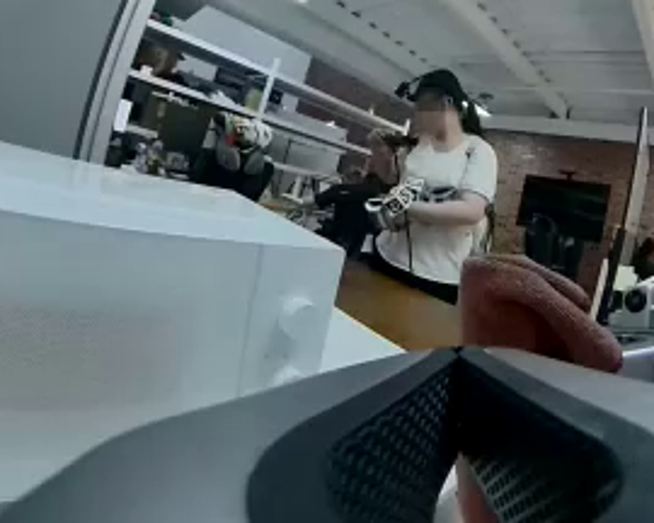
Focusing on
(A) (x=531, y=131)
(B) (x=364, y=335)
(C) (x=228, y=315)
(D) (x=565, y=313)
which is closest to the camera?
(D) (x=565, y=313)

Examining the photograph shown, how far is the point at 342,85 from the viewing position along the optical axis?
4.874 meters

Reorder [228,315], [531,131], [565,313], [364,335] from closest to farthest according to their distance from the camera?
[565,313] < [228,315] < [364,335] < [531,131]

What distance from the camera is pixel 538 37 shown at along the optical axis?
9.010 ft

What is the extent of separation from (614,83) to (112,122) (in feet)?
15.185

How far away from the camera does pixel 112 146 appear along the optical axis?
1968 millimetres

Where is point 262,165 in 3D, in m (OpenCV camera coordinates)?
(-0.390, -0.544, 2.165)

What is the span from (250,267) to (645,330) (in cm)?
32.5

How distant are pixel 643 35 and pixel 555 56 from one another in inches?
49.17

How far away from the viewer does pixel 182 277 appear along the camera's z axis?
1.084 ft

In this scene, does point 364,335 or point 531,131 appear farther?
point 531,131

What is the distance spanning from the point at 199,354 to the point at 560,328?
322mm

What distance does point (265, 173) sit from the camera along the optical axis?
2252mm

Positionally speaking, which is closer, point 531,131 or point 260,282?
point 260,282

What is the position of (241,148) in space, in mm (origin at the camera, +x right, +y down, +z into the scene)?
(-501, -609, 2057)

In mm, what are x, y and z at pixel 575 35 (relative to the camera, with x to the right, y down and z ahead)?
(2239, -2102, 2434)

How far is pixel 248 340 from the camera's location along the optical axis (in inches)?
15.28

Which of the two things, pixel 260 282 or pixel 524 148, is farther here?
pixel 524 148

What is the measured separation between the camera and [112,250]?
295 millimetres

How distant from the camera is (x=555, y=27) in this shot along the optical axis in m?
2.451

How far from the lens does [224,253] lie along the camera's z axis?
0.340m

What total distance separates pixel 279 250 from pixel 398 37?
454.7cm

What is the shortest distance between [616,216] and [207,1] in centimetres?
535.3
